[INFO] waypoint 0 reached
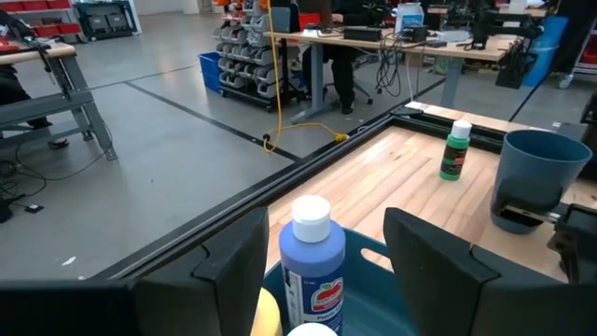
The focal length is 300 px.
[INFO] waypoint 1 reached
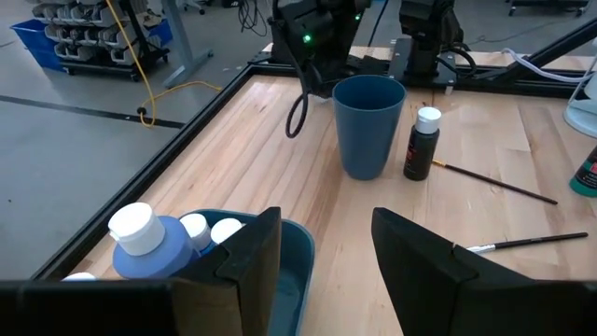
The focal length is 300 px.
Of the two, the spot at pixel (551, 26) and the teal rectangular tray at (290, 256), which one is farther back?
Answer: spot at pixel (551, 26)
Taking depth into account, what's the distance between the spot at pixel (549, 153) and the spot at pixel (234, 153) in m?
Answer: 0.47
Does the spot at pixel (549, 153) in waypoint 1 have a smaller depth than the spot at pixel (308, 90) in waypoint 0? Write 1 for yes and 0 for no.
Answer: 1
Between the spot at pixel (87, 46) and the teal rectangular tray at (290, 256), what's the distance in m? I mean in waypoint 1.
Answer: 3.24
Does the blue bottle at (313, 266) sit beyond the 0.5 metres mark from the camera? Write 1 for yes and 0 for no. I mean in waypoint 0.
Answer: 0
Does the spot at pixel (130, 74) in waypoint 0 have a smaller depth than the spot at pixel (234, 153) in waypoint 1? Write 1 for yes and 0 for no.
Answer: 0
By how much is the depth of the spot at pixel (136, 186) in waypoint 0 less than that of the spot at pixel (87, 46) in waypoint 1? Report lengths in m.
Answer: 0.60
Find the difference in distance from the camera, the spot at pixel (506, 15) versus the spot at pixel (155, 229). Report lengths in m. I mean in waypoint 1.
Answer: 2.87
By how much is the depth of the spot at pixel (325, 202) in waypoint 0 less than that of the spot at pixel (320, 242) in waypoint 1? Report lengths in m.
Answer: 0.14
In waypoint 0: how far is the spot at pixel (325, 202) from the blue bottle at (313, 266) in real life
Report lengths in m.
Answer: 0.04
